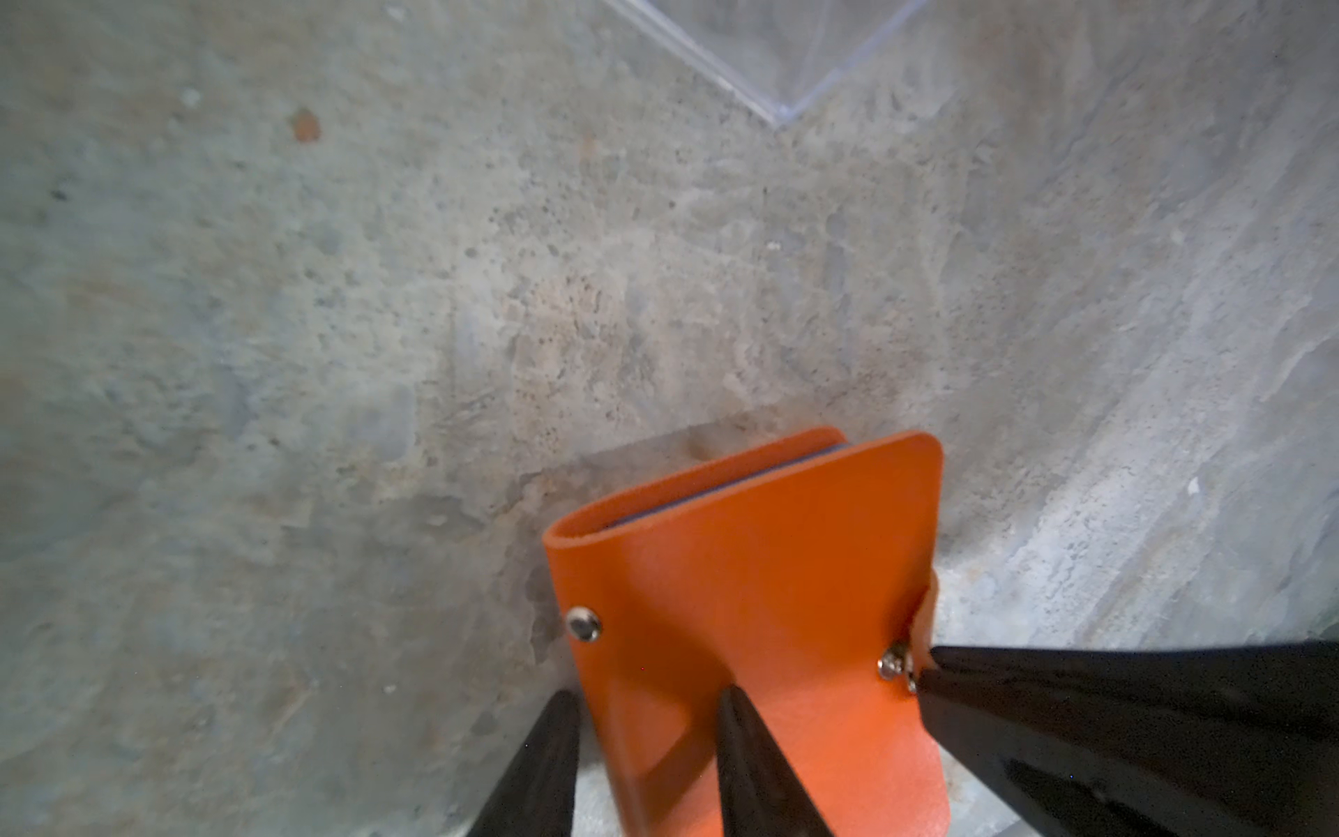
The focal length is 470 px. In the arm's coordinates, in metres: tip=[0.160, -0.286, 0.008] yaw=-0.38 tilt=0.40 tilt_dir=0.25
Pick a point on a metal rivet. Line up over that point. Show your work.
Metal rivet: at (583, 625)
Where the gripper would land: (640, 715)
Gap right in the picture ~ -0.012 m
Gap up in the picture ~ 0.024 m
Picture right, in the arm's axes = (cos(yaw), sin(yaw)) = (cos(-0.38), sin(-0.38)) = (0.929, -0.371)
Picture up, in the arm's axes = (-sin(yaw), cos(yaw)) = (0.371, 0.929)
Move = gap right * picture right + gap up * picture up = -0.012 * (0.929, -0.371) + 0.024 * (0.371, 0.929) = (-0.002, 0.027) m
New position = tip + move = (0.160, -0.286) + (-0.002, 0.027) = (0.158, -0.259) m
Length of the move = sqrt((-0.002)**2 + 0.027**2) = 0.027 m
Already lined up (within 0.02 m)? 0.027 >= 0.02, so no
